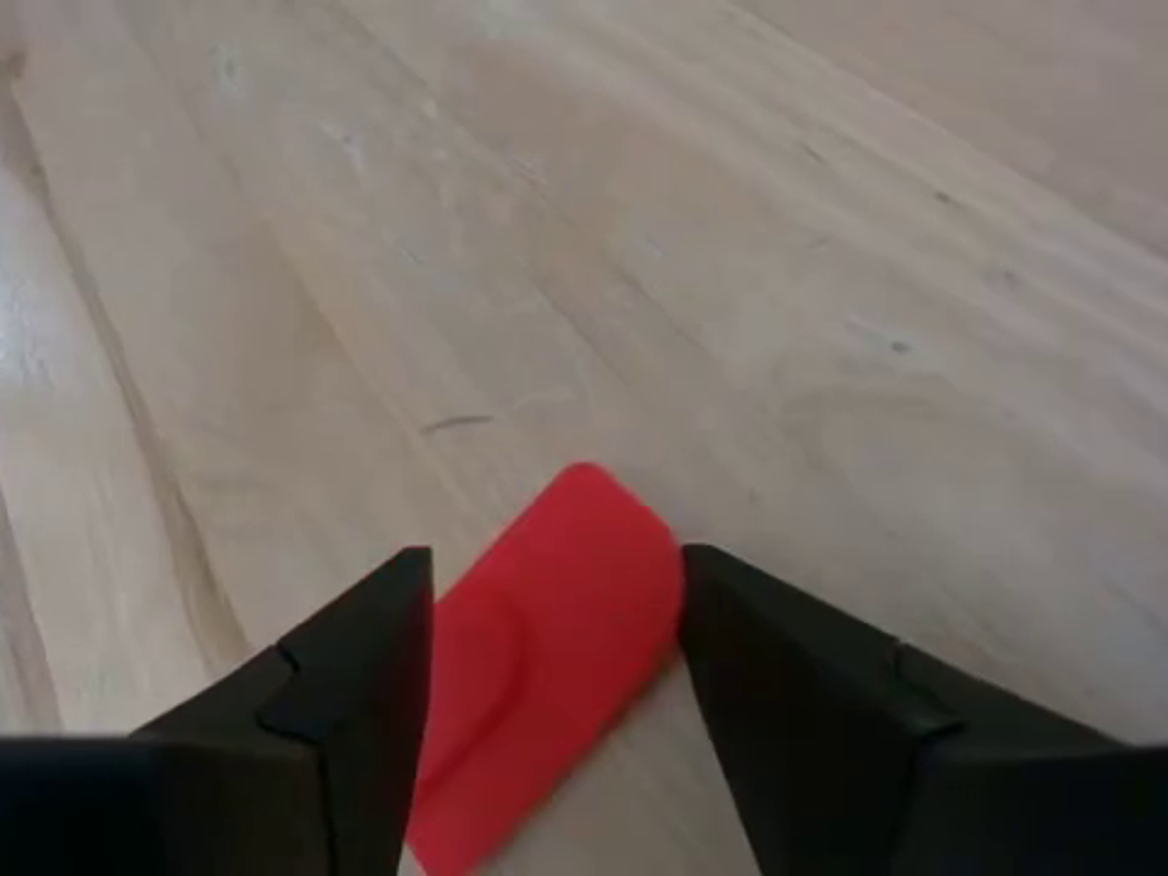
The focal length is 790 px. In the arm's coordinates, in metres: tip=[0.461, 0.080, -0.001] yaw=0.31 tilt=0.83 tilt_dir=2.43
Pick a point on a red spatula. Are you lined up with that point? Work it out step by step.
Red spatula: pixel (548, 619)
Where the gripper would land if it went straight down: (553, 574)
Error right in the picture ≈ 0.000 m
Error up in the picture ≈ -0.005 m
Picture right, in the arm's axes = (cos(yaw), sin(yaw)) = (cos(0.31), sin(0.31)) = (0.952, 0.305)
Picture up, in the arm's axes = (-sin(yaw), cos(yaw)) = (-0.305, 0.952)
Move = error right · picture right + error up · picture up = 0.000 · (0.952, 0.305) + (-0.005) · (-0.305, 0.952) = (0.002, -0.005) m
New position = tip + move = (0.461, 0.080) + (0.002, -0.005) = (0.463, 0.075) m
Length of the move = √(0.002² + (-0.005)²) = 0.005 m
Lined up (within 0.02 m)? 0.005 < 0.02, so yes
